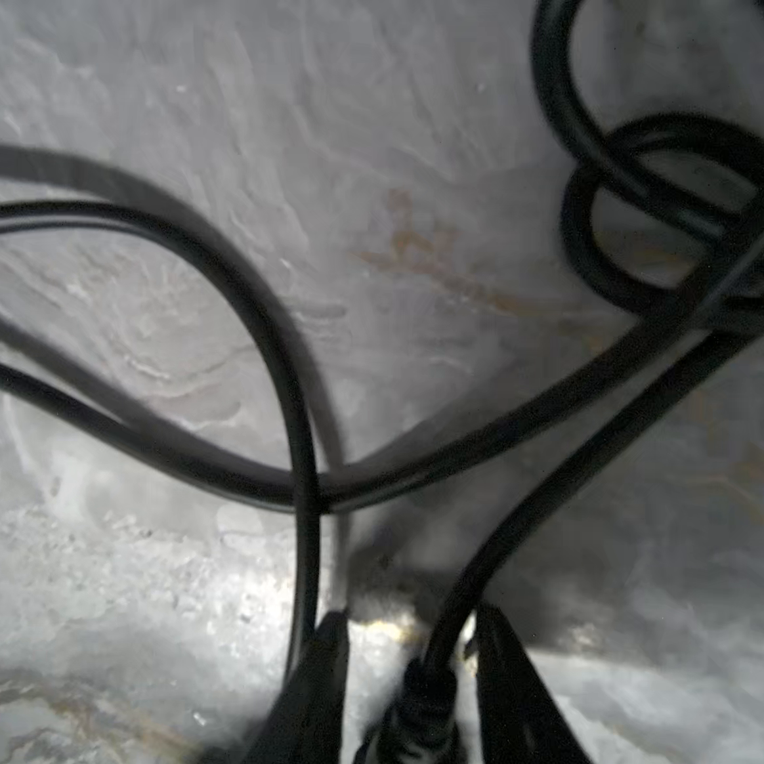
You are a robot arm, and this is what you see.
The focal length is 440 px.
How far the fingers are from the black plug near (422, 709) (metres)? 0.013 metres away.
